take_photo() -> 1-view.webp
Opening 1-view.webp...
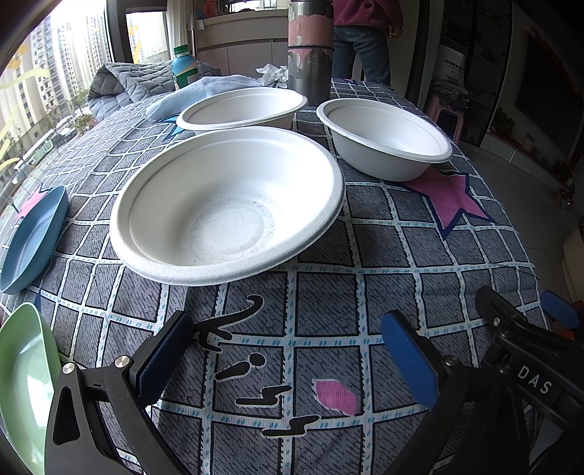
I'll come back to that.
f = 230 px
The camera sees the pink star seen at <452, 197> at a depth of 173 millimeters.
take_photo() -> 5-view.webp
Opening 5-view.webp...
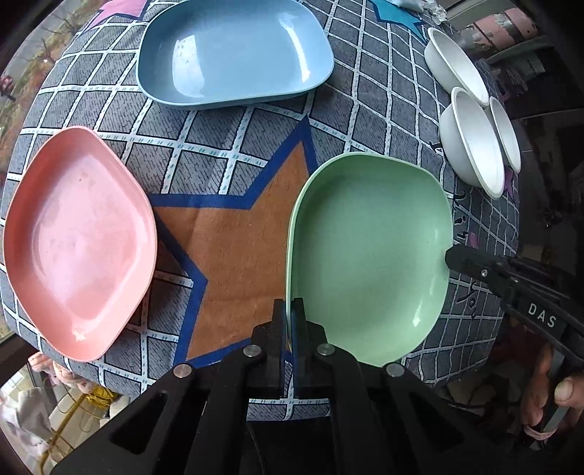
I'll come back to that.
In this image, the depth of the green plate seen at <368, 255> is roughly 147 millimeters.
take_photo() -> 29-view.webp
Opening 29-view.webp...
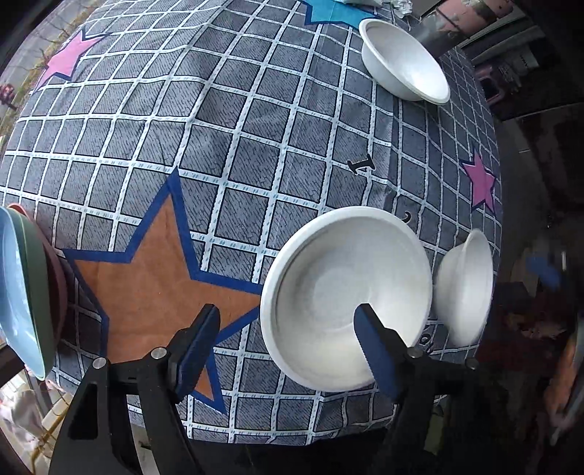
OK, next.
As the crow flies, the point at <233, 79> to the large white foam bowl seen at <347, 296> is 200 millimeters.
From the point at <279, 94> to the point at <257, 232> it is 116 millimeters.
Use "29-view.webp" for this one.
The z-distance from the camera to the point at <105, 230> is 125 millimeters.
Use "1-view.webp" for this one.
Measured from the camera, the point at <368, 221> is 152 millimeters away.
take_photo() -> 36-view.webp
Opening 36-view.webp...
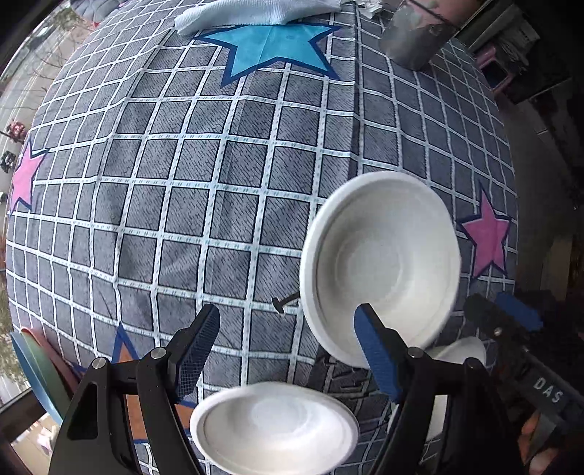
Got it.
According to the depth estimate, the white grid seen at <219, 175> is 151 millimeters from the camera.
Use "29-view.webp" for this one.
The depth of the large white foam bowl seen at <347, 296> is 171 millimeters.
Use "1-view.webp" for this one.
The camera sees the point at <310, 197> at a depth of 125 millimeters.
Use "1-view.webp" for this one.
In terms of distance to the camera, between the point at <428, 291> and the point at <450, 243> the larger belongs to the point at <450, 243>.
